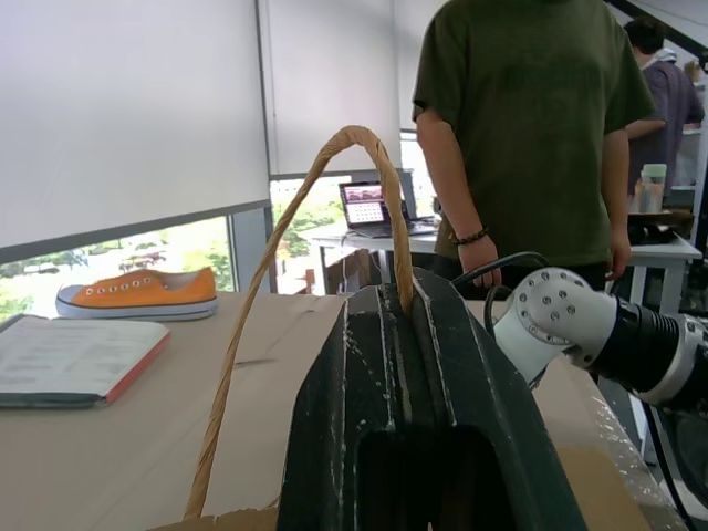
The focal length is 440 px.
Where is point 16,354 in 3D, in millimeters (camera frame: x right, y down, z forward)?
(-399, 106, 510)

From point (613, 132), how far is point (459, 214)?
0.440 meters

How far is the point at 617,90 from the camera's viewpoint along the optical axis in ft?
3.245

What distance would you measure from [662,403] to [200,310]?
1.966 ft

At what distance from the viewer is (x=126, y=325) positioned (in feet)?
1.888

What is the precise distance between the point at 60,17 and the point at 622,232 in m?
1.288

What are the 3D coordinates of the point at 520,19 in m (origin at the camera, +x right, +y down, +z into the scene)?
(0.343, -0.511, 0.905)

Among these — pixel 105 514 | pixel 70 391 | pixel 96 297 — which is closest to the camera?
pixel 105 514

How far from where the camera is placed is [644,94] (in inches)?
39.19

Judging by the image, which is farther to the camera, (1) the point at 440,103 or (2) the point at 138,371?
(1) the point at 440,103

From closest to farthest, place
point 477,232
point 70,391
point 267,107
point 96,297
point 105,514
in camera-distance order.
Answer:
point 105,514 < point 70,391 < point 96,297 < point 477,232 < point 267,107

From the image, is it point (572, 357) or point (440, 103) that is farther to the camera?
point (440, 103)

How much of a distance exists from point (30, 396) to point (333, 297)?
457mm

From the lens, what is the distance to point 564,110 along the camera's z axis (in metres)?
0.913

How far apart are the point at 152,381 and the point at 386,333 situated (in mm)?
507

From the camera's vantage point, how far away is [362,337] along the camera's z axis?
6.9 cm

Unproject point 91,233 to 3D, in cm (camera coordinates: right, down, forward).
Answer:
(-57.3, -6.8, 94.7)

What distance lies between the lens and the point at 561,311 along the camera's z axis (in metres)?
0.298

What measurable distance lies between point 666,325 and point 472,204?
666 millimetres

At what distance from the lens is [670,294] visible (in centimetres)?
111.0

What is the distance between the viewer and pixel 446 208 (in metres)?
0.947

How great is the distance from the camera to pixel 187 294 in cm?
69.8

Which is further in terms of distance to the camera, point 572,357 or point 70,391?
point 70,391
